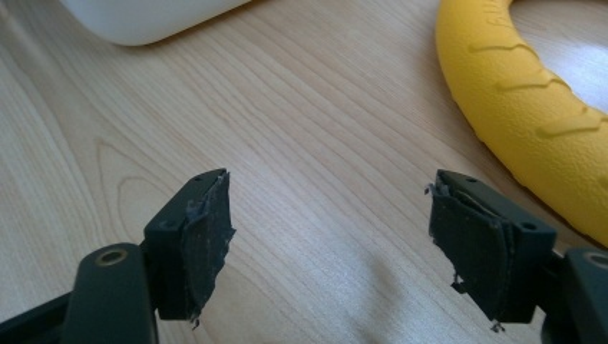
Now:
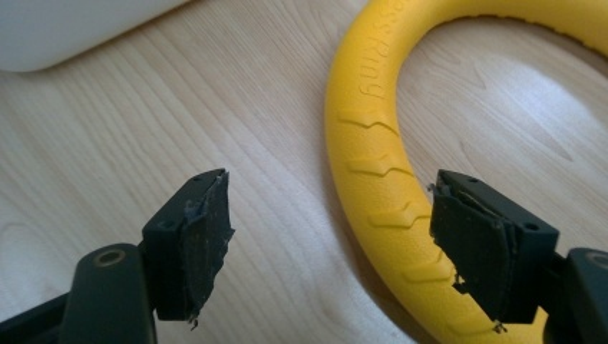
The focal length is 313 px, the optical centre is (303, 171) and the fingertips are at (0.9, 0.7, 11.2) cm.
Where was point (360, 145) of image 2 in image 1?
[508, 65]
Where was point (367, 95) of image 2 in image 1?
[497, 25]
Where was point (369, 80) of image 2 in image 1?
[494, 15]
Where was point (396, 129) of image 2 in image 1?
[535, 54]
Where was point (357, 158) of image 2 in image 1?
[508, 77]
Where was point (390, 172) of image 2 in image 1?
[553, 84]
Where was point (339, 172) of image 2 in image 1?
[480, 102]
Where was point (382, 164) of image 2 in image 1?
[540, 77]
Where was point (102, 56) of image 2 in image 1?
[202, 35]
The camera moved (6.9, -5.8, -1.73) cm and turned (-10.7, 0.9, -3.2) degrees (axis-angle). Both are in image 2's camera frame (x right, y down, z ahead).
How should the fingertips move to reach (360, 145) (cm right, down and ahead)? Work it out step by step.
Same point in image 1: (508, 65)
Lens distortion: small
With the camera's turn undone = (508, 65) rotated by (10.7, -0.9, 3.2) degrees = (525, 9)
Parallax in x = 525 - 360 = 165 px
Pixels from centre = 525 - 303 = 222 px
Depth = (focal length × move right - pixels from centre × move ahead) / parallax = (313 × 6.9 - 222 × (-1.73)) / 165 = (2159.7 - (-384.06)) / 165 = 2543.76 / 165 = 15.4 cm
Right of the camera = (x - centre x) × depth / focal length = (360 - 303) × 15.4 / 313 = 2.8 cm
Down from the camera = (y - centre y) × depth / focal length = (145 - 171) × 15.4 / 313 = -1.3 cm
Offset = (right, down, depth) - fingertips = (2.8, -1.3, 15.4) - (0.9, 0.7, 11.2) = (1.9, -2.0, 4.2) cm
Between the fingers? no
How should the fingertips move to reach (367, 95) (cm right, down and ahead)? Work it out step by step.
Same point in image 1: (497, 25)
Lens distortion: small
With the camera's turn undone = (497, 25) rotated by (10.7, -0.9, 3.2) degrees = (522, -39)
Parallax in x = 522 - 367 = 155 px
Pixels from centre = 522 - 303 = 219 px
Depth = (focal length × move right - pixels from centre × move ahead) / parallax = (313 × 6.9 - 219 × (-1.73)) / 155 = (2159.7 - (-378.87)) / 155 = 2538.57 / 155 = 16.4 cm
Right of the camera = (x - centre x) × depth / focal length = (367 - 303) × 16.4 / 313 = 3.4 cm
Down from the camera = (y - centre y) × depth / focal length = (95 - 171) × 16.4 / 313 = -4.0 cm
Offset = (right, down, depth) - fingertips = (3.4, -4.0, 16.4) - (0.9, 0.7, 11.2) = (2.5, -4.7, 5.2) cm
Between the fingers? no
